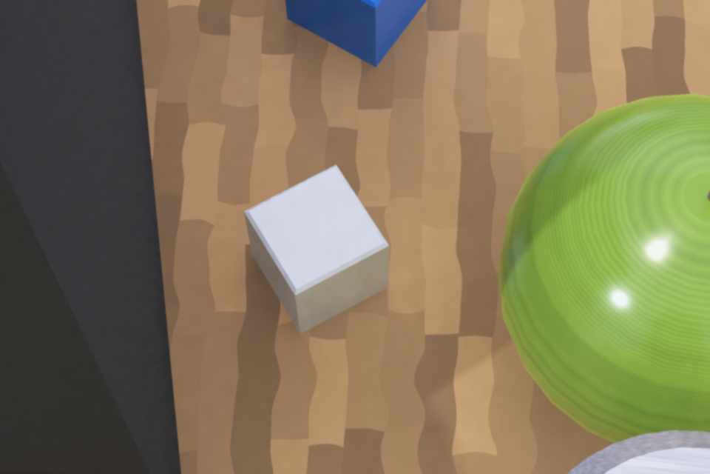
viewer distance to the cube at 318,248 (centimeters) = 35.0
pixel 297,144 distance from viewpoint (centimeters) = 39.2
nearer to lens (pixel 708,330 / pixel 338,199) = pixel 708,330
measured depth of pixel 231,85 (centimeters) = 40.1
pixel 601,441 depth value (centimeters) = 35.4
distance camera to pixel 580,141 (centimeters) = 31.9
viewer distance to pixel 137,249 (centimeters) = 32.2
